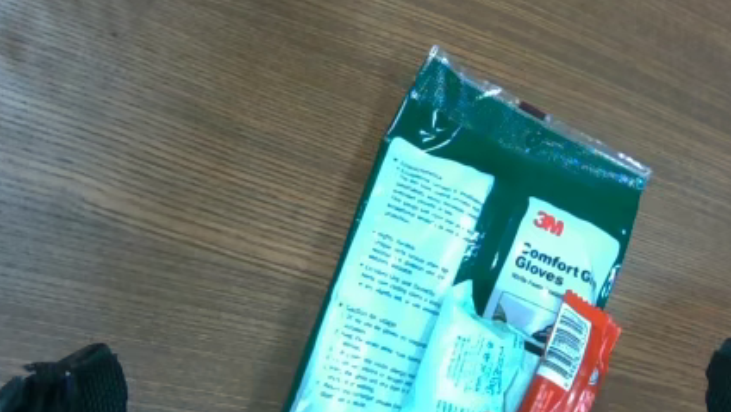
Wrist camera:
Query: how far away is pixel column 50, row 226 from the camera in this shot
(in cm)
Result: 22.7
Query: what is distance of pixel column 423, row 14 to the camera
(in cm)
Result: 27.2
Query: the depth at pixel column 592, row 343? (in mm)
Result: 234
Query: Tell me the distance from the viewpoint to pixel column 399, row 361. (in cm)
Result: 24.0
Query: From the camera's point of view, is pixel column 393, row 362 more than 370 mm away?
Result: no
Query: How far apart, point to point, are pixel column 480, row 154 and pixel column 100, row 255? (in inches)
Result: 6.5
